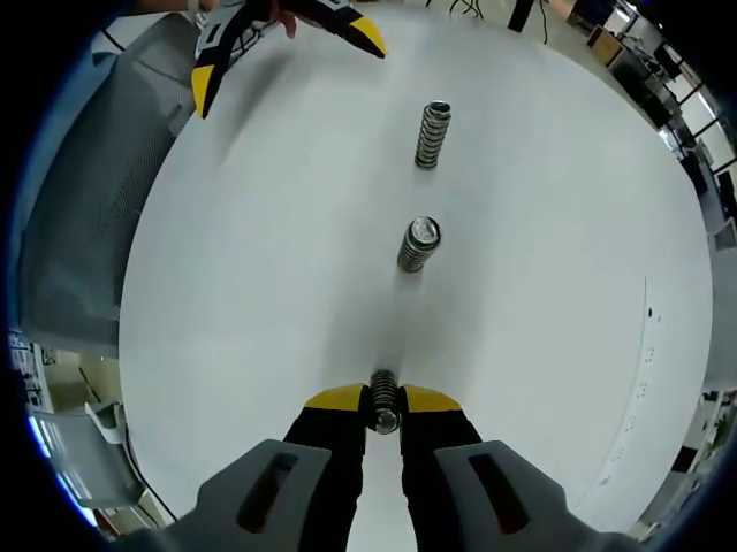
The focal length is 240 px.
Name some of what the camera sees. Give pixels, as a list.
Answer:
- grey mesh chair (92,196)

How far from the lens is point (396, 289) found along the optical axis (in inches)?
5.88

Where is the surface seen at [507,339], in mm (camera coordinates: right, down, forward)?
(86, 39, 144)

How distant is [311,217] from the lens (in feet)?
0.513

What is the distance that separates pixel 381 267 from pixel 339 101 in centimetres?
15.6

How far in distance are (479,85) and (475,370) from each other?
0.874 feet

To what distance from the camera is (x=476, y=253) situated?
152 mm

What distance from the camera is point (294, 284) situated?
151 mm

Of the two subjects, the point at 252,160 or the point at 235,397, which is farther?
the point at 252,160

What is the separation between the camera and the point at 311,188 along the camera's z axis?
0.159m

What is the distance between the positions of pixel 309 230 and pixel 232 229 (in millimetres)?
64

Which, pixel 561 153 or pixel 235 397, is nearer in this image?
pixel 235 397

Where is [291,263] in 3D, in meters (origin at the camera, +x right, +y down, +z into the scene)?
(-0.056, -0.011, 0.152)

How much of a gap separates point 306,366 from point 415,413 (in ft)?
0.281

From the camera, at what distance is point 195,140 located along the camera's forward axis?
172mm

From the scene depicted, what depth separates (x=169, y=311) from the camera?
0.149 metres

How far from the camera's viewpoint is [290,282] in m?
0.151
